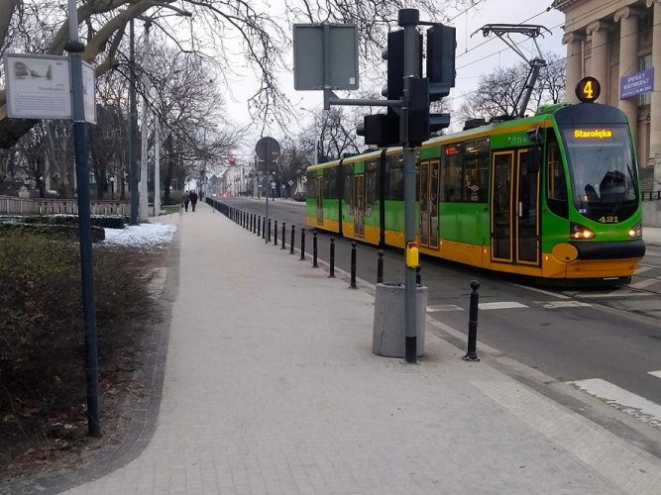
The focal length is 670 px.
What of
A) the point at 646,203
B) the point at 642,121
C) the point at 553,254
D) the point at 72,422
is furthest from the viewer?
the point at 642,121

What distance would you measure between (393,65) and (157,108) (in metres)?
13.5

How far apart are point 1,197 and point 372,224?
1097 inches

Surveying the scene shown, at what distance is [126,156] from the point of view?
5075cm

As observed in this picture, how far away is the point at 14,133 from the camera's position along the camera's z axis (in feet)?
40.7

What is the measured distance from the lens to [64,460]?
445 centimetres

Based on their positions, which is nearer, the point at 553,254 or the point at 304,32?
the point at 304,32

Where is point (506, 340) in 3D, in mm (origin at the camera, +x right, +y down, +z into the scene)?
(2318, 1217, 8820)

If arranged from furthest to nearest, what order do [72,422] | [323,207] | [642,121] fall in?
1. [642,121]
2. [323,207]
3. [72,422]

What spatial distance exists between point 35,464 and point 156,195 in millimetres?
42369

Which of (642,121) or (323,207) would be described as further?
(642,121)

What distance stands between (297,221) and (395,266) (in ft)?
91.2

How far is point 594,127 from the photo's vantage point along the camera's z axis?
477 inches

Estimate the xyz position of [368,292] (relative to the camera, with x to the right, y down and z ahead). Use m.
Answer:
(0.71, 0.84, 12.61)

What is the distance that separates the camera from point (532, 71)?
23.0 m

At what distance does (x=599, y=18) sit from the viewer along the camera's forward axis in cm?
5457

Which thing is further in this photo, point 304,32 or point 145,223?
point 145,223

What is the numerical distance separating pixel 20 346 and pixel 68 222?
1379 centimetres

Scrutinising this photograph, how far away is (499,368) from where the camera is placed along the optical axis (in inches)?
282

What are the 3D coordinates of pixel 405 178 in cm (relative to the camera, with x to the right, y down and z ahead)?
(81, -74, 724)

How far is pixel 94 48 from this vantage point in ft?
44.1

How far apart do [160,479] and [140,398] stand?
1.80 metres

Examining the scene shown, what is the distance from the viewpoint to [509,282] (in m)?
14.0
